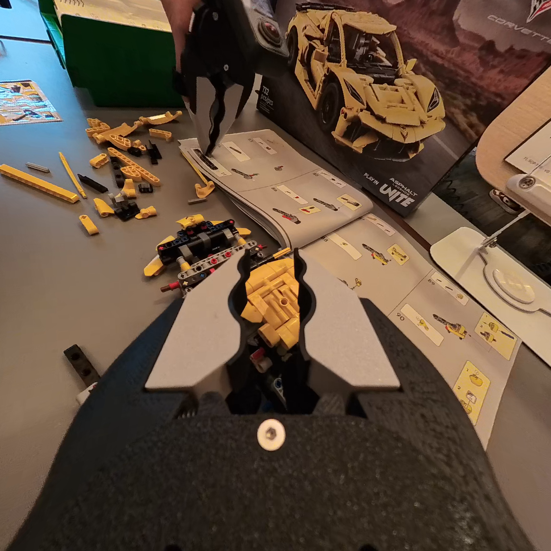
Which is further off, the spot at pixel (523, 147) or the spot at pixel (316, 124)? the spot at pixel (316, 124)
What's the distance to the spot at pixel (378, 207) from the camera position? 39.6 cm
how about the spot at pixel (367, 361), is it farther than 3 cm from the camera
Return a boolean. true
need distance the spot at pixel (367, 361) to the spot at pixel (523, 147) 33.4 cm
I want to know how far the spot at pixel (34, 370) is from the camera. 16.4 cm
